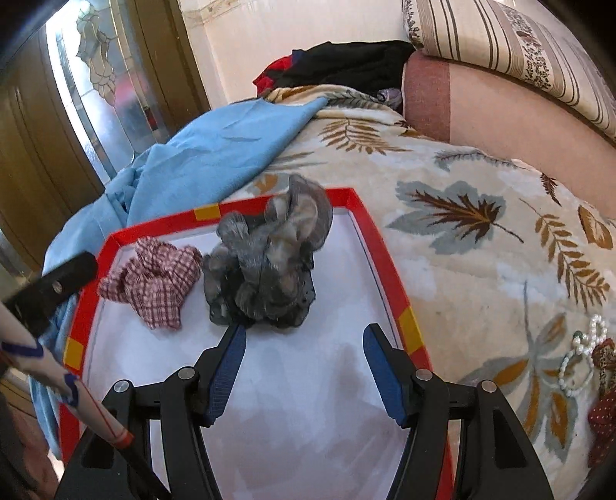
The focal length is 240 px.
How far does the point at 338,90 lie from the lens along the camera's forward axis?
414mm

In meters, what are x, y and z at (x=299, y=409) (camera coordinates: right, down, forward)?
(-0.003, 0.081, 0.115)

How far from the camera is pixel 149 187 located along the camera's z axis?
281mm

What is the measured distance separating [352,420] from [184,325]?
12.9 cm

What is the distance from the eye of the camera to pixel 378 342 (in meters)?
0.10

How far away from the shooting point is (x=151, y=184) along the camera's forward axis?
0.938 ft

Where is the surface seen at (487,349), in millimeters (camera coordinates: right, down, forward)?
(129, 59, 120)

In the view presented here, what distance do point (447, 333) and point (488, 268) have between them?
0.08 m

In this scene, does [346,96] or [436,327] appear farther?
[346,96]

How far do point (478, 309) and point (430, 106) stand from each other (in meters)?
0.43

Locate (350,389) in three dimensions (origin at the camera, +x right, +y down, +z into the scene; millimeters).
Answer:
(27, 70, 120)

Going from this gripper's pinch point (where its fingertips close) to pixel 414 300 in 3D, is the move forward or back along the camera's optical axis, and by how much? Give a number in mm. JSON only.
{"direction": "forward", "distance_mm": 27}

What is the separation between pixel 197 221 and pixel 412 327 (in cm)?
20.0

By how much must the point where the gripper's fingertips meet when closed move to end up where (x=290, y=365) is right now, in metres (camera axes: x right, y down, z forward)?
(-0.009, 0.023, 0.003)

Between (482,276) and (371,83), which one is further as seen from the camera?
(371,83)

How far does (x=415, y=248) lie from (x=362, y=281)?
0.06 m

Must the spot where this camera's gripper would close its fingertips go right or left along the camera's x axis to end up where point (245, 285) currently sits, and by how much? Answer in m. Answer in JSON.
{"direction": "left", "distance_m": 0.032}

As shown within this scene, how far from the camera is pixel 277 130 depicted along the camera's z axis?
0.37 metres

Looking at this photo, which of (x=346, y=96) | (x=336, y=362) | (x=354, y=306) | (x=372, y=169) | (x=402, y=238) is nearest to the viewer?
(x=336, y=362)

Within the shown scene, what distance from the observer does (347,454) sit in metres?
0.10

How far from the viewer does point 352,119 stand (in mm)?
386

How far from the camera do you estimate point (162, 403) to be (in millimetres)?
55

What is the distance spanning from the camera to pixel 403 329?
131 millimetres

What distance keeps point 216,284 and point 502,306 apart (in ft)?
0.68

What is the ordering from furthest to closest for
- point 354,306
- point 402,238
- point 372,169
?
1. point 372,169
2. point 402,238
3. point 354,306

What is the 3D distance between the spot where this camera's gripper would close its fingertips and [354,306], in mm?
42

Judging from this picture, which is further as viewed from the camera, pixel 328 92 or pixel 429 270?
pixel 328 92
